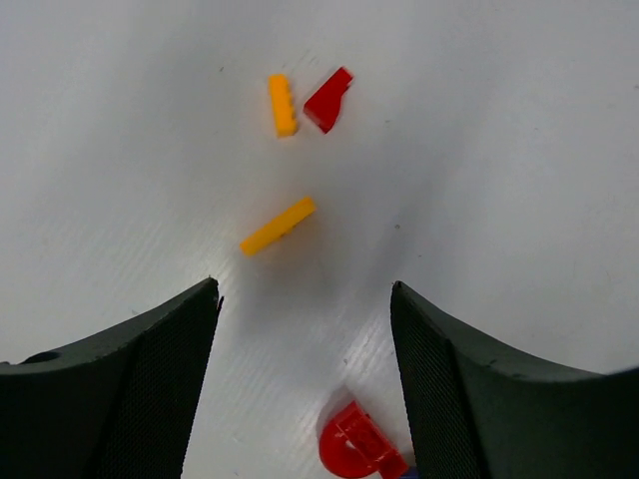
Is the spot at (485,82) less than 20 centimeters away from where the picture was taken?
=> No.
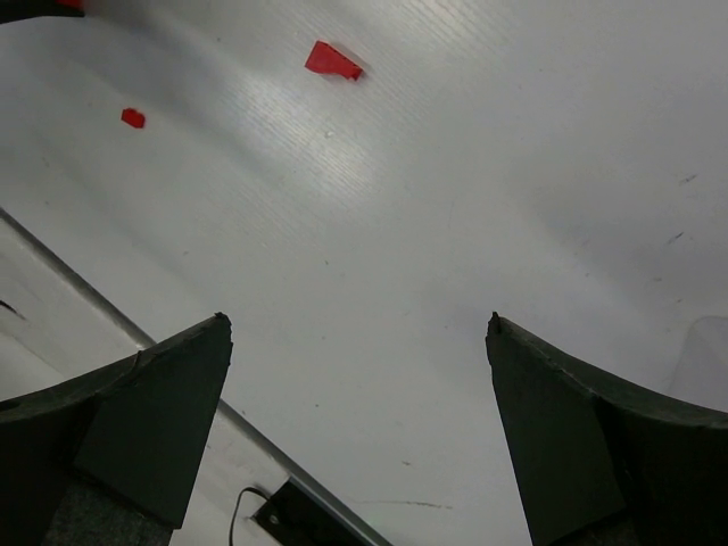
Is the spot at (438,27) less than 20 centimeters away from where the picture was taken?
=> No.
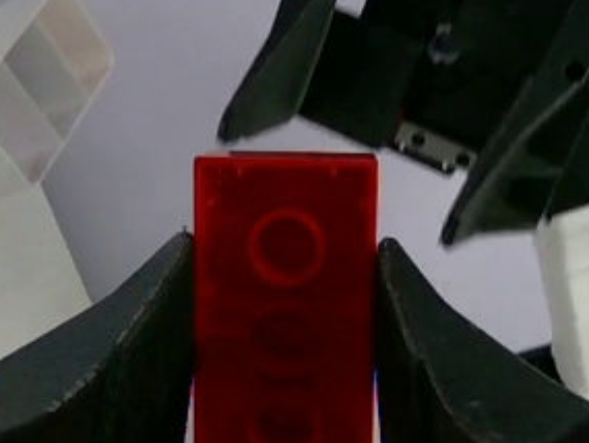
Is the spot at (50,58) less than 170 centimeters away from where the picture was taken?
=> Yes.
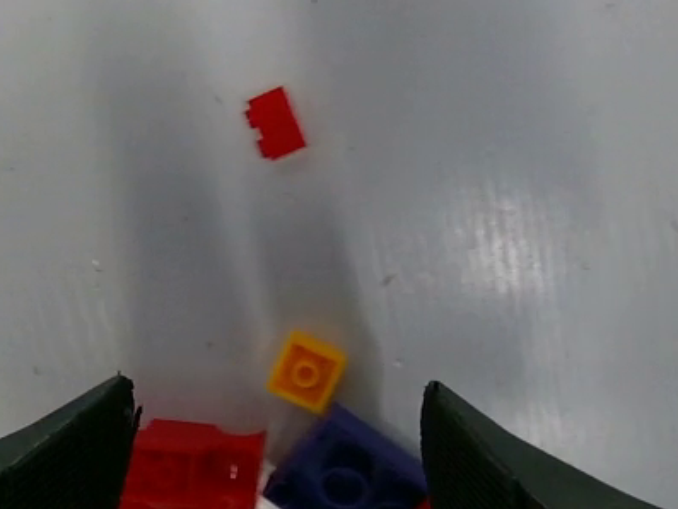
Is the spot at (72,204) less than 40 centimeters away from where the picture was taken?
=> Yes.
